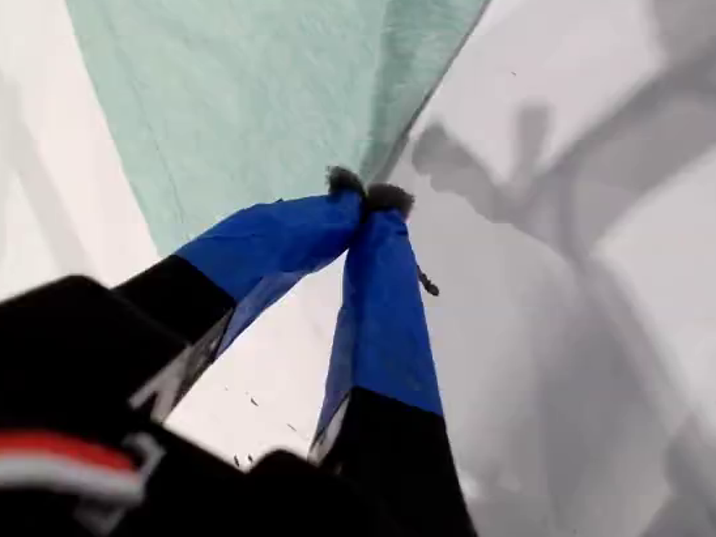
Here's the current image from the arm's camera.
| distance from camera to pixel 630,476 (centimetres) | 16.6 |
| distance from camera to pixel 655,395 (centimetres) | 16.0 |
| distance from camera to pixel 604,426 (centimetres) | 16.9 |
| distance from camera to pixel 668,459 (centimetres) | 16.0 |
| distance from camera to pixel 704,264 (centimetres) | 14.9 |
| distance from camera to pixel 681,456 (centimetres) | 15.8 |
